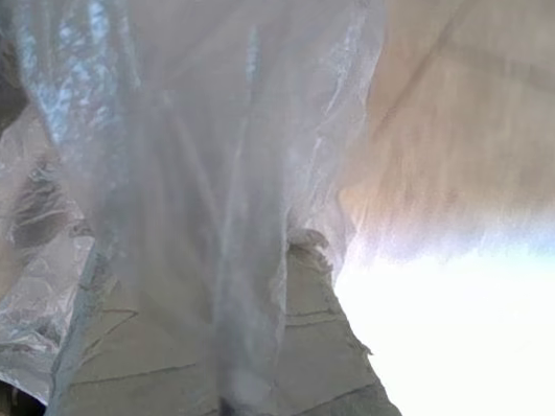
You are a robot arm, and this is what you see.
Say which is more distant from the camera: point (x=499, y=234) or point (x=489, y=2).

Point (x=499, y=234)

Can you tell how far point (x=485, y=0) is from the camera?

Approx. 71.3cm

quick q: point (x=551, y=345) under 200cm from the cam? Write 1 for yes and 0 for no.

1

How far into the scene is point (x=393, y=169), counting from the camera?

Approx. 86.6cm

Depth reading at point (x=483, y=368)?

Approx. 119.2cm

Quick one: depth of point (x=549, y=312)?

Approx. 111.0cm

